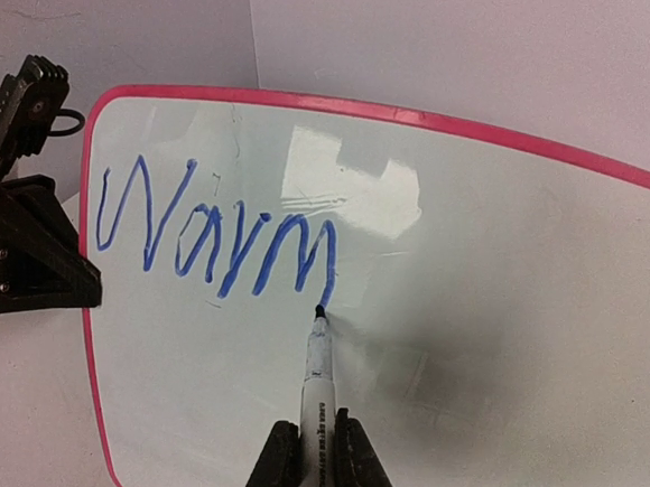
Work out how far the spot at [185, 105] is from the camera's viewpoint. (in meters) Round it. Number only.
0.14
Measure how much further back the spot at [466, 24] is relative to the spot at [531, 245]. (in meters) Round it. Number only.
0.30
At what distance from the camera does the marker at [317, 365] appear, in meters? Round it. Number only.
0.12
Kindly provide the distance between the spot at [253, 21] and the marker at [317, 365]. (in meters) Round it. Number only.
0.72
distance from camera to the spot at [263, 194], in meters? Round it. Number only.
0.14
